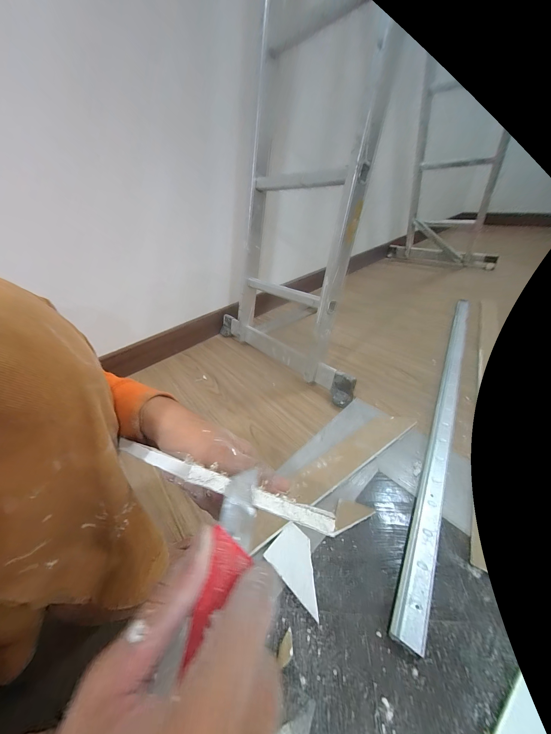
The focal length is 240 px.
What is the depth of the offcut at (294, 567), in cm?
38.4
